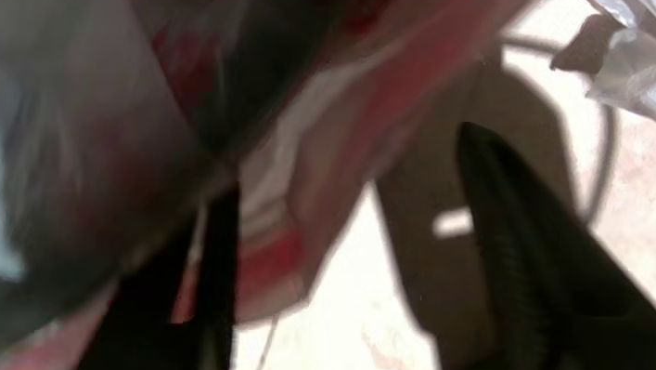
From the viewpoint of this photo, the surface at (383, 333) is 41 cm away.
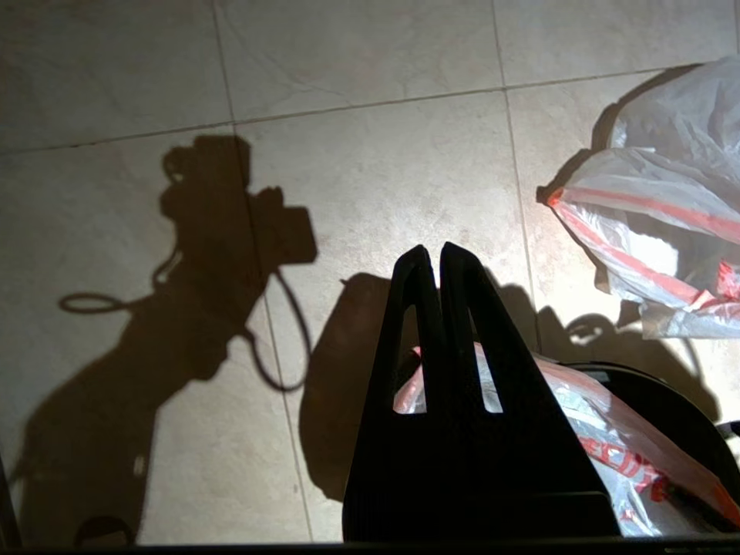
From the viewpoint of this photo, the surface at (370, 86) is 58 cm away.
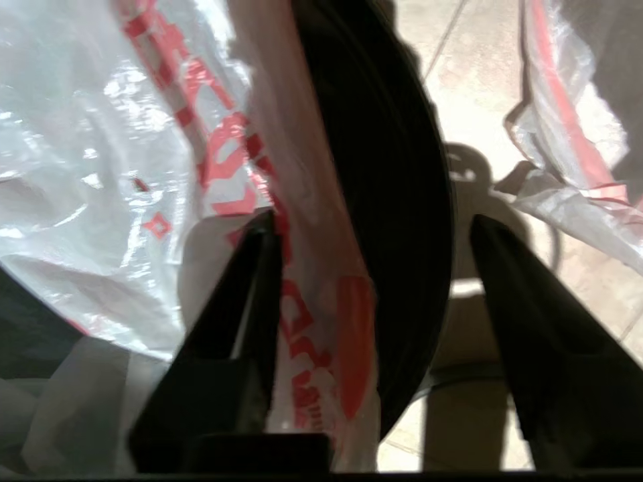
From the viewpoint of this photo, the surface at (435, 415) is 49 cm away.
